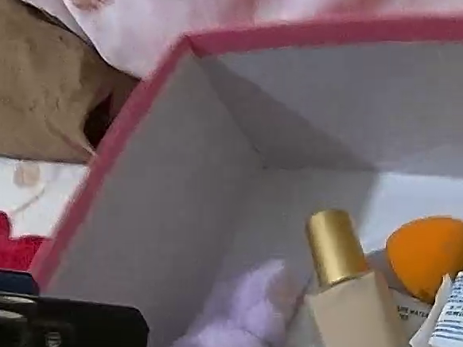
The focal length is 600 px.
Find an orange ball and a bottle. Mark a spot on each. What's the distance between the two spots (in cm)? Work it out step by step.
Orange ball: pixel (426, 251), depth ~ 23.4 cm
Bottle: pixel (359, 326), depth ~ 21.3 cm
Difference in the image plane ~ 4.1 cm
Depth difference = 23.4 - 21.3 = 2.1 cm
Total distance = sqrt(difference in the image plane**2 + depth difference**2) = sqrt(4.1**2 + 2.1**2) = 4.6 cm
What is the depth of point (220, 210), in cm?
30.0
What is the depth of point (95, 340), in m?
0.179
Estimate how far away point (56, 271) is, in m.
0.213
